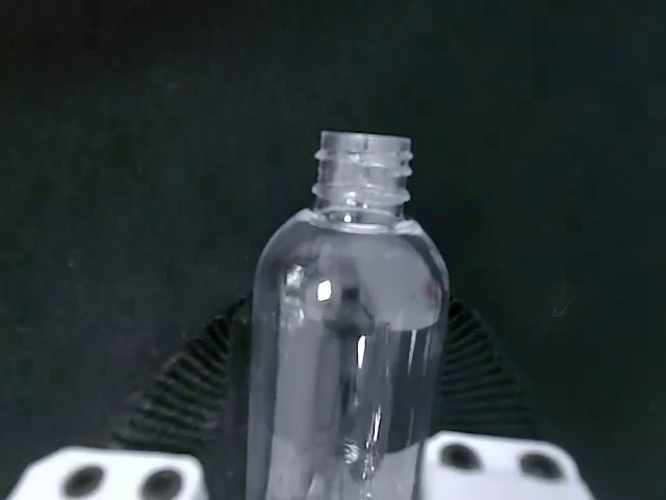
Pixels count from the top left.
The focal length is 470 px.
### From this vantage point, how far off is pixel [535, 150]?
0.149 m

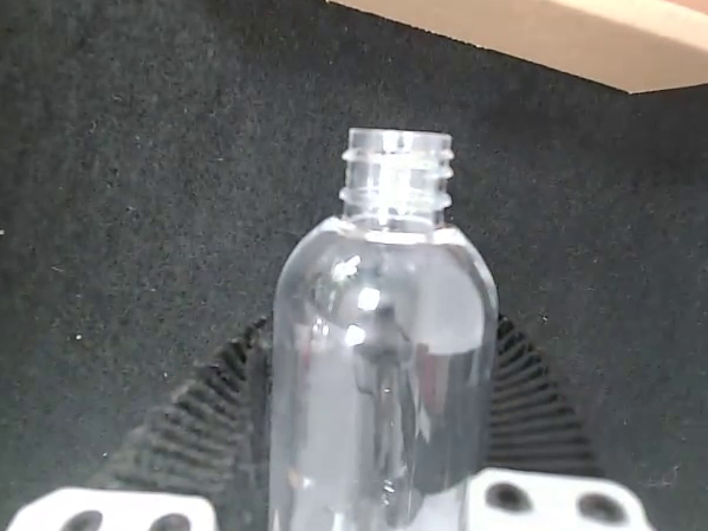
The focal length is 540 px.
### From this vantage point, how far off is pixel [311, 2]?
0.161 m

